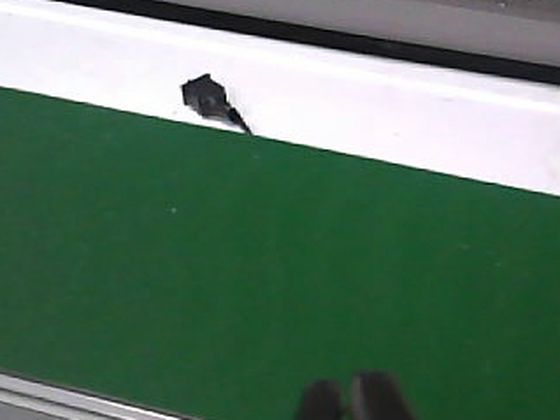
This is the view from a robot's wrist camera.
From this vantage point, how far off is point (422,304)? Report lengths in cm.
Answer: Roughly 33.5 centimeters
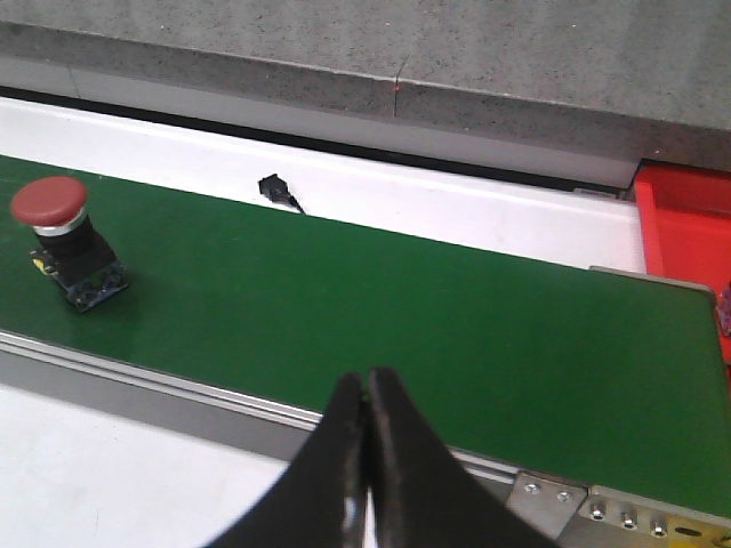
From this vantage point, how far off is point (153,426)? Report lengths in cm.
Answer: Roughly 36.4 centimeters
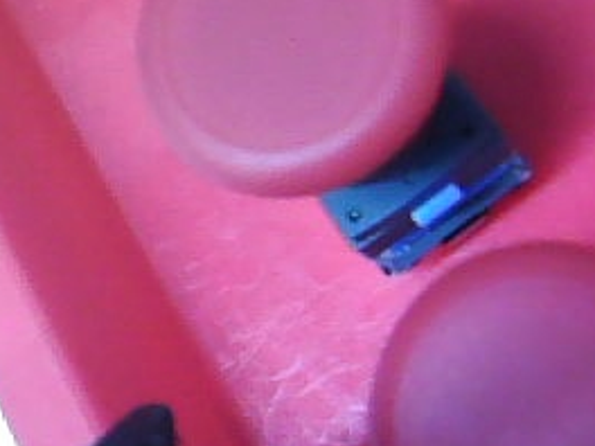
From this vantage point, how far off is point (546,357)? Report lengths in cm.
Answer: Roughly 11.4 centimeters
